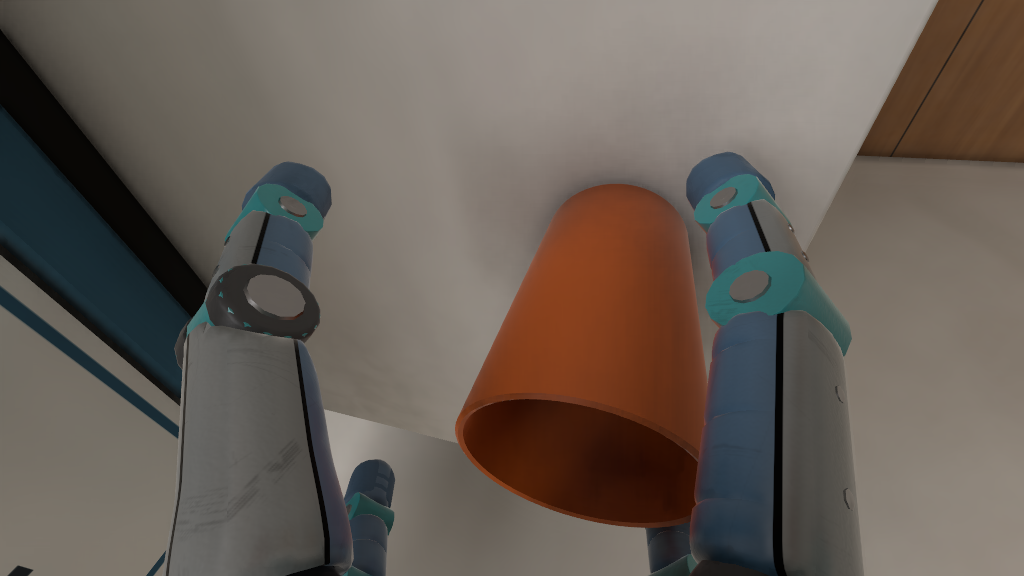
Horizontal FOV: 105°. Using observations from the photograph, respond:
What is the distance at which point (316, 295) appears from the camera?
0.239m

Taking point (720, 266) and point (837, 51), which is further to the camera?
point (837, 51)

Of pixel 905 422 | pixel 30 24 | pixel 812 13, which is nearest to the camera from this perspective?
pixel 812 13

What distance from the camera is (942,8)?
74.1 cm

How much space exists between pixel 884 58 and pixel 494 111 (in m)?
0.103

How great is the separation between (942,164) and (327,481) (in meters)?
1.310

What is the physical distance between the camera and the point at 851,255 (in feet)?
2.242

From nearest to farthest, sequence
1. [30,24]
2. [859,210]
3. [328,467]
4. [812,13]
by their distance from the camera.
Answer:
[328,467], [812,13], [30,24], [859,210]

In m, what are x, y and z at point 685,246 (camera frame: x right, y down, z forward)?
(0.055, -0.013, 0.126)

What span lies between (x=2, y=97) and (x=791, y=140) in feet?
1.009

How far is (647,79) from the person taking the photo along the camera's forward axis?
0.377ft

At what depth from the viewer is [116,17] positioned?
0.150m

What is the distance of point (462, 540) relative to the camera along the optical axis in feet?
1.345

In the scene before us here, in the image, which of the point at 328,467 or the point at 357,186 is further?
the point at 357,186

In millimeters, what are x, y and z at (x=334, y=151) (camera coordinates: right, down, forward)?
(-73, -56, 164)

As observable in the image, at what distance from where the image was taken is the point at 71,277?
199 millimetres

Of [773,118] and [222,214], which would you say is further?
[222,214]

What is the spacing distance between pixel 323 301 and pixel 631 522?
0.207 m

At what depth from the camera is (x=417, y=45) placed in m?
0.127

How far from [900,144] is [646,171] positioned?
1.163 m

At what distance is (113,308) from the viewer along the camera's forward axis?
0.715 ft

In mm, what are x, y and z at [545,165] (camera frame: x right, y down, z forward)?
(12, -43, 142)

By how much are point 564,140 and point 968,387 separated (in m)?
0.673
